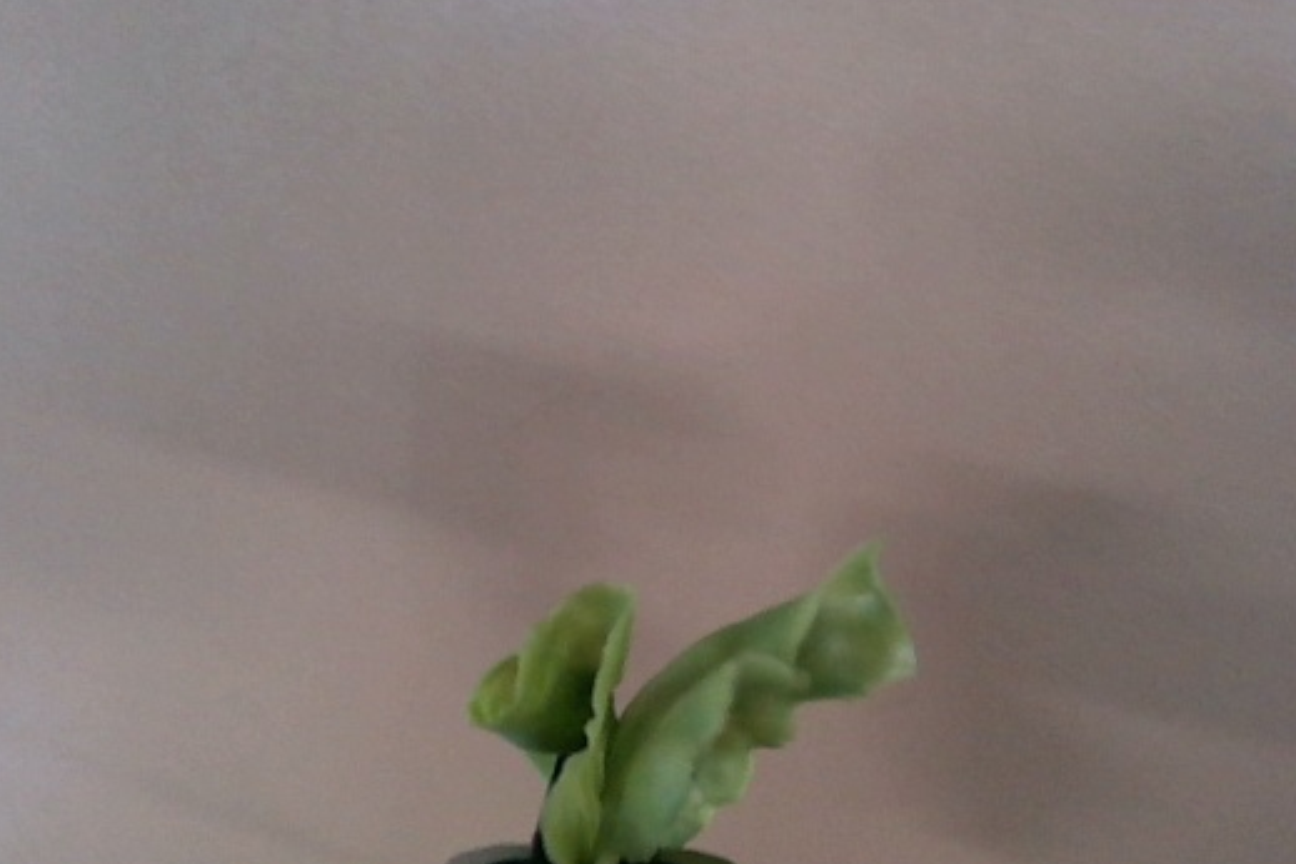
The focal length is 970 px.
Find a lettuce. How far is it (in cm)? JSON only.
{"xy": [650, 772], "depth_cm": 13.2}
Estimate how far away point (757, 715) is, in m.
0.14
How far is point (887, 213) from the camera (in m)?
0.21
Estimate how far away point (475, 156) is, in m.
0.23
